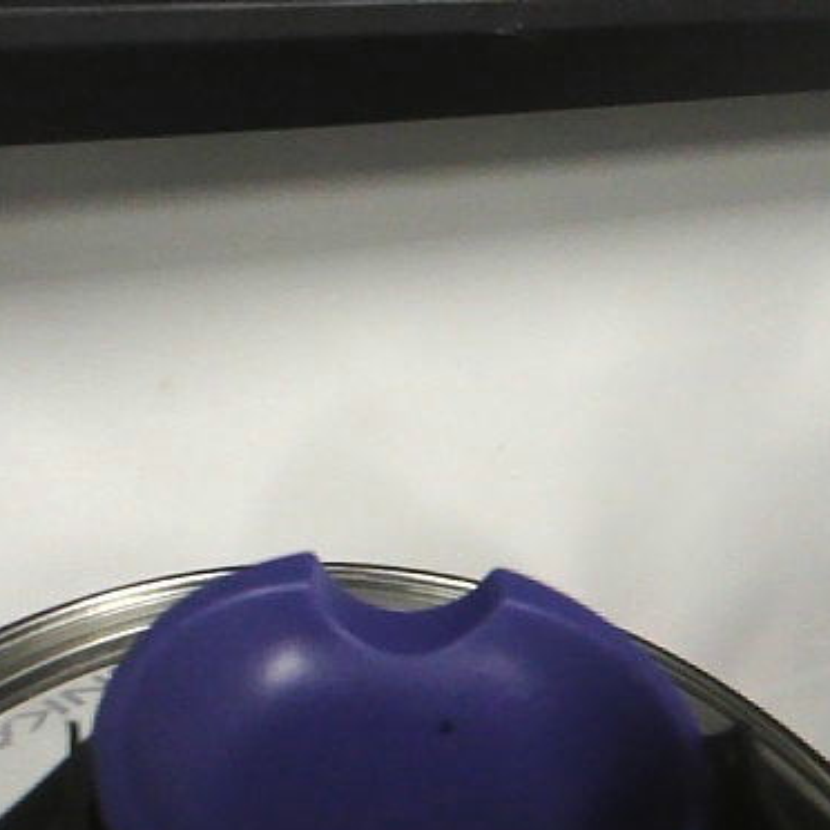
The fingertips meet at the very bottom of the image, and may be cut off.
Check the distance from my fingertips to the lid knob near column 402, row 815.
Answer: around 5 mm
